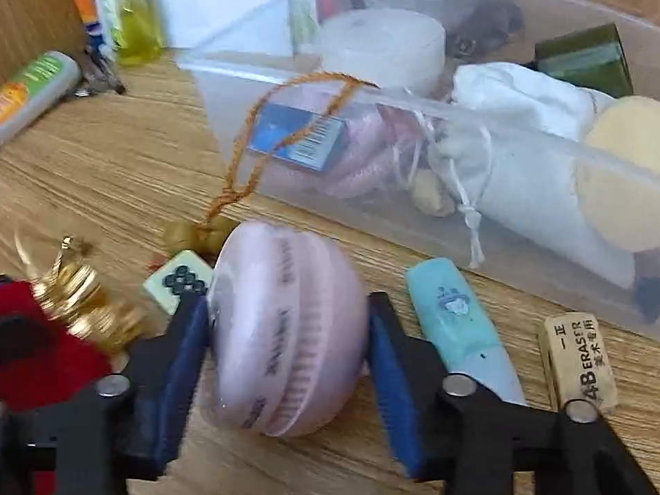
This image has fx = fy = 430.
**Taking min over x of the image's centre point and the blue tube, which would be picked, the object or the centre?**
the centre

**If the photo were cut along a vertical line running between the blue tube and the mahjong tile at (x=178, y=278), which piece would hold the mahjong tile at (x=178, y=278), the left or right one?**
left

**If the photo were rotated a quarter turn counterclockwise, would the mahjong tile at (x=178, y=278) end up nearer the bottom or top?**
bottom

